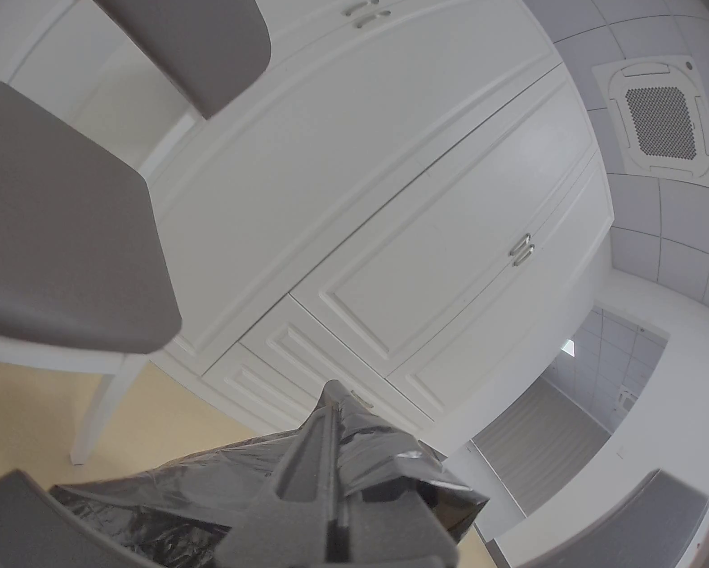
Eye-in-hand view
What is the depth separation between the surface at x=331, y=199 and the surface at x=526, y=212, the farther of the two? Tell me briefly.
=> 0.141 meters, approximately.
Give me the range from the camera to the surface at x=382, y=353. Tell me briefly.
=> Somewhere near 0.650 meters.
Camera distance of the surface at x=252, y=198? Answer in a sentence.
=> It's roughly 0.452 meters from the lens.
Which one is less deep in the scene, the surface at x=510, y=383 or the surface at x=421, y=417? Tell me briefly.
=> the surface at x=421, y=417
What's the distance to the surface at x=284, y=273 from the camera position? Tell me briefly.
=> 0.516 meters from the camera.
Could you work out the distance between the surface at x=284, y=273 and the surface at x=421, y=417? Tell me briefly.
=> Looks like 0.723 meters.
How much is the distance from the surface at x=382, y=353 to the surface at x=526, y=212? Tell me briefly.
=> Looks like 0.632 meters.
